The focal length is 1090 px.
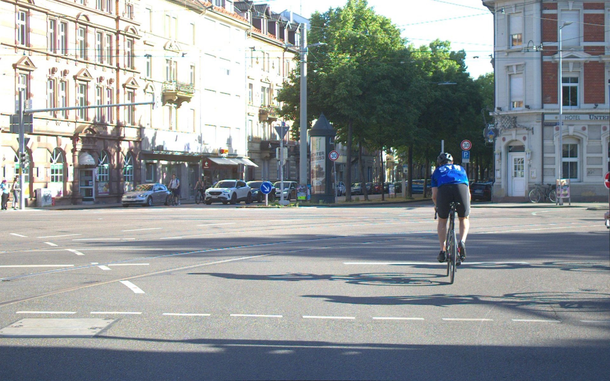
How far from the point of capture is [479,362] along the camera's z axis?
28.5ft

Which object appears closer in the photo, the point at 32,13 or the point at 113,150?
the point at 32,13

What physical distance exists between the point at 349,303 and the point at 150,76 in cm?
6603

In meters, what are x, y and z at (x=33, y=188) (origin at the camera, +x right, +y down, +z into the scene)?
(-14.41, 0.11, 58.10)

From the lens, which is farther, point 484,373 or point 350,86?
point 350,86

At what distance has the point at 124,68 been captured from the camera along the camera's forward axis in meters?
73.1

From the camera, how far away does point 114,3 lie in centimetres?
7179

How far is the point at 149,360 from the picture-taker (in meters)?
8.44

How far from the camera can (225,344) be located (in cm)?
916

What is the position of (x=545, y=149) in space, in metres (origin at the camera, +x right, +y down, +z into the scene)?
(12.83, -1.94, 57.58)

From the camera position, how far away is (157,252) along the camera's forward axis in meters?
18.8

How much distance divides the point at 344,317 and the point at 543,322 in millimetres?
2001

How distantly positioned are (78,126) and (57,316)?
57811 millimetres

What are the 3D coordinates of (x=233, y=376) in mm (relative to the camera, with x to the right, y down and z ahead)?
(-500, 1365, 7869)

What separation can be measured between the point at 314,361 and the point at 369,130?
68.0 metres

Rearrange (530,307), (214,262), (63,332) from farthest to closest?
(214,262) > (530,307) > (63,332)

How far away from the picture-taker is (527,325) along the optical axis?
10.8 m

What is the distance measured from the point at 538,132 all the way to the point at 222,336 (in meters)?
50.3

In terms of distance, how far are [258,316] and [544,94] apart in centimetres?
4883

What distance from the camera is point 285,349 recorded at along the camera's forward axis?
29.8ft

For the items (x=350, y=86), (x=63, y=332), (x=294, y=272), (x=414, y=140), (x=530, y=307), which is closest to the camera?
(x=63, y=332)

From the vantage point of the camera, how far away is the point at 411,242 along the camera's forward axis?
21824 millimetres

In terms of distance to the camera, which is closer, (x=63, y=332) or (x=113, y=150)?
(x=63, y=332)
